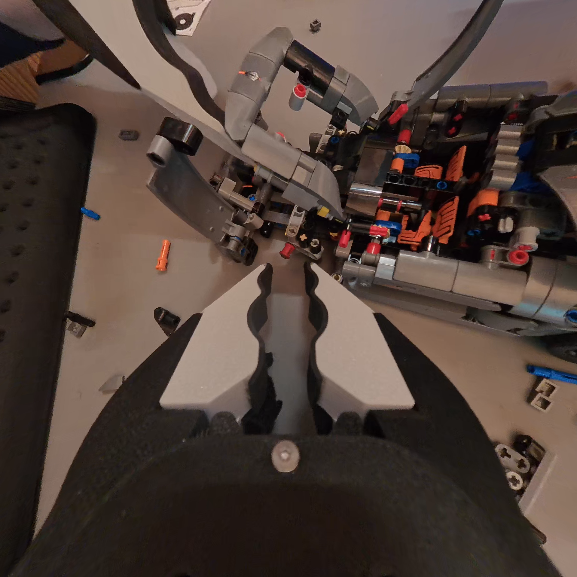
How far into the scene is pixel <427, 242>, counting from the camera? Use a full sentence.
Pixel <427, 242> is at a depth of 113 millimetres.
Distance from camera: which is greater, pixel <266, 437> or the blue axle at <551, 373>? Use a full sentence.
Of pixel <266, 437> and the blue axle at <551, 373>, the one with the larger depth is the blue axle at <551, 373>.
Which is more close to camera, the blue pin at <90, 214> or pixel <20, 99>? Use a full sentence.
Between the blue pin at <90, 214> and pixel <20, 99>, the one more in the foreground is the blue pin at <90, 214>.
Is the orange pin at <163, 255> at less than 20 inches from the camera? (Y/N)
Y
